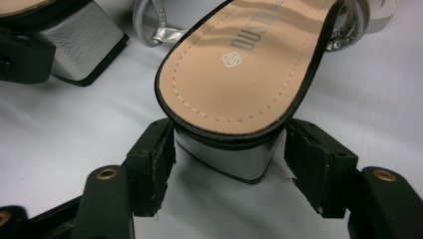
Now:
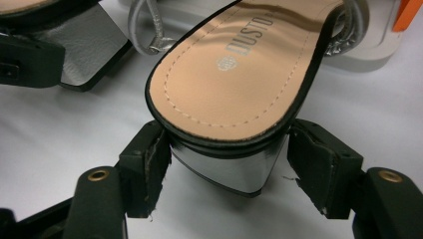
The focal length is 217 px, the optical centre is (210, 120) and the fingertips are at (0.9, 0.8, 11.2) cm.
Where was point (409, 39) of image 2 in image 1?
[405, 5]
